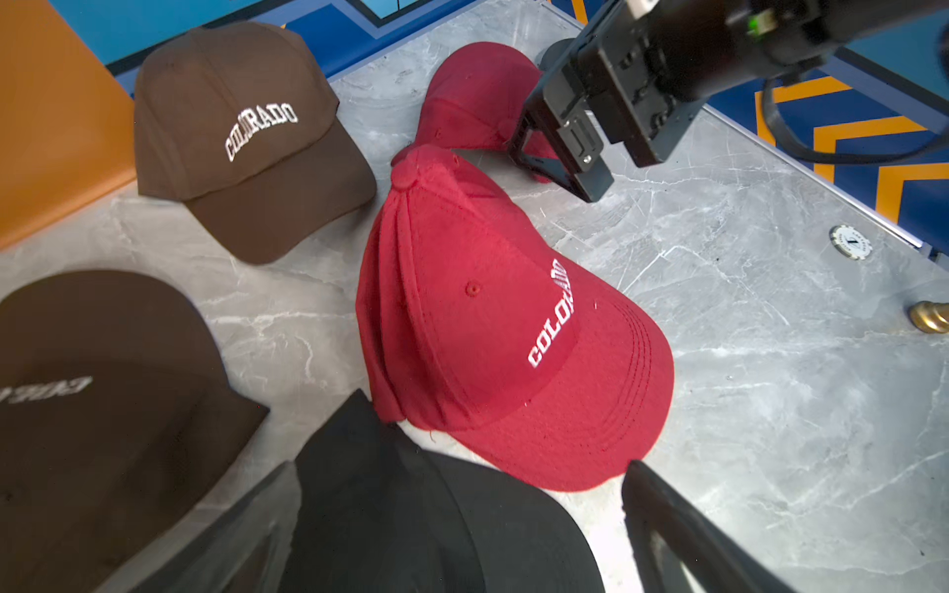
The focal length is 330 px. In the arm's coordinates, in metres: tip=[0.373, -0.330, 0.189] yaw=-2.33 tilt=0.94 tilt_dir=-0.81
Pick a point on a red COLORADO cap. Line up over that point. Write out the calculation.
Red COLORADO cap: at (488, 317)
Spot straight below the gripper: (449, 473)
Gap right in the picture: about 0.018 m
Gap up in the picture: about 0.075 m
Picture right, in the arm's axes = (cos(yaw), sin(yaw)) = (cos(-2.33), sin(-2.33)) = (-0.688, -0.725)
Picture up, in the arm's axes = (-sin(yaw), cos(yaw)) = (0.725, -0.688)
Move = gap right * picture right + gap up * picture up = 0.018 * (-0.688, -0.725) + 0.075 * (0.725, -0.688) = (0.042, -0.065) m
Target = tip + move = (0.373, -0.330) + (0.042, -0.065) = (0.415, -0.395) m
Distance to move = sqrt(0.042^2 + (-0.065)^2) = 0.077 m
Lined up to begin with (within 0.02 m)? 0.077 >= 0.02, so no
